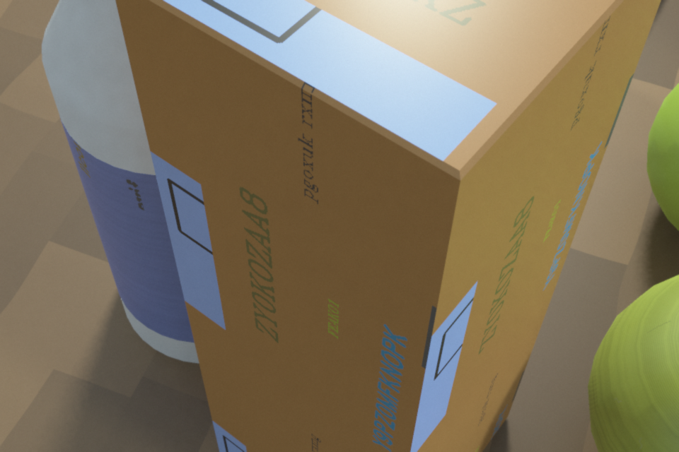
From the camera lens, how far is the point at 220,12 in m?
0.146

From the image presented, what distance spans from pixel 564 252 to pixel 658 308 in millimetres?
54

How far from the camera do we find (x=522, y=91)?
5.40 inches

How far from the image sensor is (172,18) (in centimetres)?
14.8

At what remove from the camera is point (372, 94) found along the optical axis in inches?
5.37

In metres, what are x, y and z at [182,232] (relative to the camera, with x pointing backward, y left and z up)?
(-0.204, 0.034, -0.001)

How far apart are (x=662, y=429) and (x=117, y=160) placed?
0.161 m

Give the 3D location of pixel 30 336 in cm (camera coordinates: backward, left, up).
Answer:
(-33.6, 11.0, -3.9)

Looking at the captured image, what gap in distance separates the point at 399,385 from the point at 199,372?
15.7cm

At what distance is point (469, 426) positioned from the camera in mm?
257

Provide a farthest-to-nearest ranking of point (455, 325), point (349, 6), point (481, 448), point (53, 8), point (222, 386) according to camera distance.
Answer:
point (53, 8)
point (481, 448)
point (222, 386)
point (455, 325)
point (349, 6)

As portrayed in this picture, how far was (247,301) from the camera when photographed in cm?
20.6

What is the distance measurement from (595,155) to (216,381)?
0.122 m

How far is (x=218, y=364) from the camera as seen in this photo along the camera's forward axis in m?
0.249

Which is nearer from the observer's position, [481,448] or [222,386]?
[222,386]

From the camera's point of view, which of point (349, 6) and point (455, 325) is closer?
point (349, 6)

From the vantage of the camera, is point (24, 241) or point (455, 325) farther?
point (24, 241)

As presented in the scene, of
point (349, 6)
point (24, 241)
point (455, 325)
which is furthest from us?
point (24, 241)

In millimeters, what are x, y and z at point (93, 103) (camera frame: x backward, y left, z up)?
(-232, 61, 30)

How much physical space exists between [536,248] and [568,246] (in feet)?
0.120

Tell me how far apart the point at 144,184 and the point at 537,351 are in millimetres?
159

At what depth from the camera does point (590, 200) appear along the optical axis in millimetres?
375

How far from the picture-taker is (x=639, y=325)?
0.270 meters
